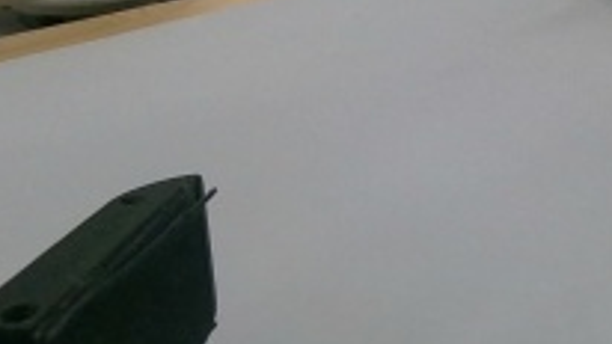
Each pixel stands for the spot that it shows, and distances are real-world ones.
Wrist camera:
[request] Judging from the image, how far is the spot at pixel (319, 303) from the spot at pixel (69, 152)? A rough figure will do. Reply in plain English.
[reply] I'd say 148 mm.
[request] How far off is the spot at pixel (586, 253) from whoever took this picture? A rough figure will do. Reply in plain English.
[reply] Around 212 mm.
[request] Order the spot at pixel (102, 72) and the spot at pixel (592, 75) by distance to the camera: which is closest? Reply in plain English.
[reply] The spot at pixel (592, 75) is closer.
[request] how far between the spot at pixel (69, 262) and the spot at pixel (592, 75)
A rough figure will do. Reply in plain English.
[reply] Close to 307 mm.
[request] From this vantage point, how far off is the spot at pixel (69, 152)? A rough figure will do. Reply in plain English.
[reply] Close to 301 mm.
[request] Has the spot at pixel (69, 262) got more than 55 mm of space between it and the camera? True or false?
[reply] true
